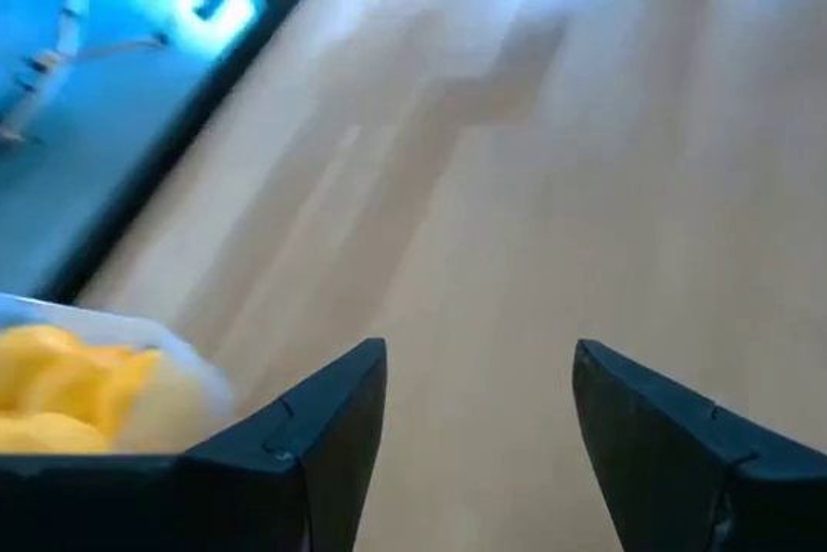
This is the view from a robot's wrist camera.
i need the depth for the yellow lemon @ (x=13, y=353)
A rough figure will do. 28 cm
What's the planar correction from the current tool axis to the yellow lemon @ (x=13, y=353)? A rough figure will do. left 25 cm, down 8 cm
